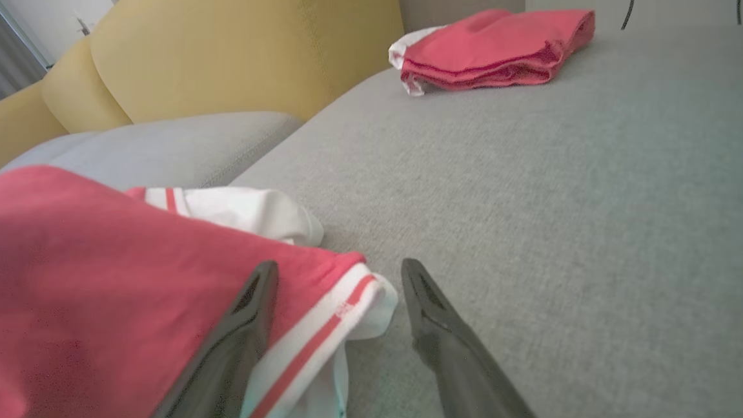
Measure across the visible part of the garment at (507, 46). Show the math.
Physical span ≈ 17.5 cm
Edges: (403, 57), (590, 39)
Span in pixels = √((590 − 403)² + (57 − 39)²) = 188 px
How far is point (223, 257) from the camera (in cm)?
10.6
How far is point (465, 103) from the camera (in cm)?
26.8
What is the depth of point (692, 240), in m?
0.124
